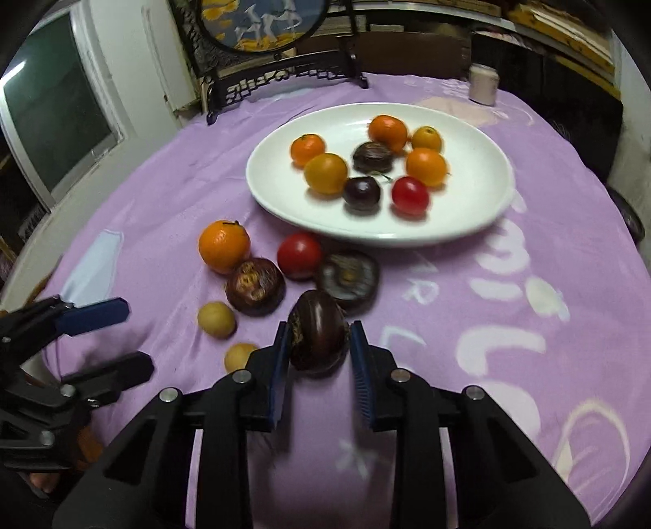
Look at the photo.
Question: Next: the red tomato at (299, 259) or the small can at (484, 79), which is closer to the camera?
Answer: the red tomato

Question: Estimate the red tomato at (299, 259)'s real width, not how big it looks in the image. Use millimeters.
Answer: roughly 30 mm

Question: In this picture, how far from the camera is the wrinkled dark fruit at (317, 324)? Use millimeters.
Answer: roughly 115 mm

